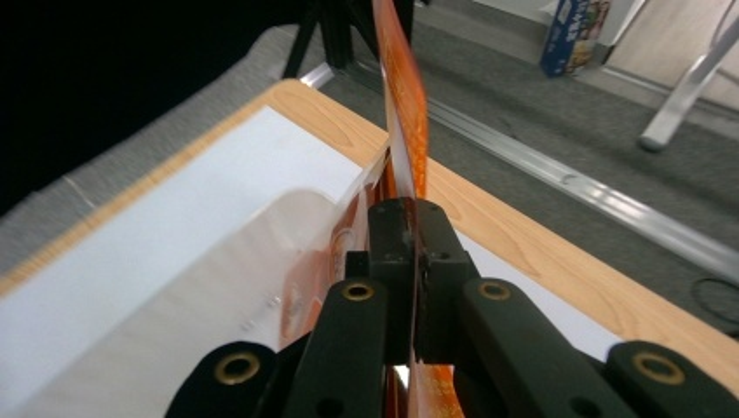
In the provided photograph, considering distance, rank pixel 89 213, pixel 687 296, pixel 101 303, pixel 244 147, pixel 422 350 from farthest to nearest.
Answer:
1. pixel 89 213
2. pixel 687 296
3. pixel 244 147
4. pixel 101 303
5. pixel 422 350

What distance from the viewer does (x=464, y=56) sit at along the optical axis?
145.4cm

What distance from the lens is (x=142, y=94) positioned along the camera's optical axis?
113.4cm

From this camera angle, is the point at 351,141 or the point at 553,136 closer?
the point at 351,141

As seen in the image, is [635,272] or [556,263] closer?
[556,263]

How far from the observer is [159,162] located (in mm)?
1275

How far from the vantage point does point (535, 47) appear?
4.745 ft

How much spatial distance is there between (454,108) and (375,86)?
0.313 m

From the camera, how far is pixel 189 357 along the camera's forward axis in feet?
0.872

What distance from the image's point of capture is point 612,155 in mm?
1163

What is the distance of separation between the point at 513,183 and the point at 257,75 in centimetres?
103.5

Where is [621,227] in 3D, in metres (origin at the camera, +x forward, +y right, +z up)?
(1.036, 0.696, -0.052)

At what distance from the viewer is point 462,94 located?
1343 millimetres

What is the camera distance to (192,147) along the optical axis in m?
0.425

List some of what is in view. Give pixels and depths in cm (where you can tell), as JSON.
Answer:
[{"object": "bin", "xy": [210, 296], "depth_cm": 24.9}, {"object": "thin packet", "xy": [401, 105]}]

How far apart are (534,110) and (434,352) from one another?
1.372m

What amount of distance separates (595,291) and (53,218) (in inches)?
57.22

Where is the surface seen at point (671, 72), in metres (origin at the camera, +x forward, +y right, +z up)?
(1.322, 1.066, 0.480)
